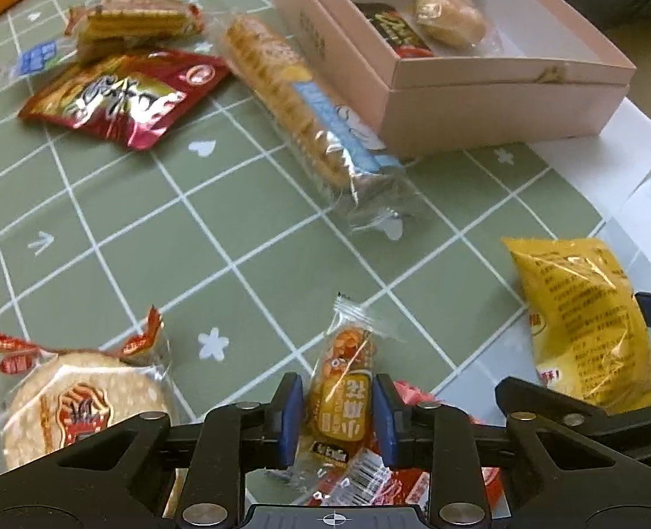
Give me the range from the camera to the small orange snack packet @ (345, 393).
14.2 cm

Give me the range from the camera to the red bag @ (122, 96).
22.5 cm

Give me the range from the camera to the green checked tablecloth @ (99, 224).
19.8 cm

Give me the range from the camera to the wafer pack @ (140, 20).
25.4 cm

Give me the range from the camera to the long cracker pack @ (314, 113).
19.7 cm

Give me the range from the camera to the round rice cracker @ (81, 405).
13.7 cm

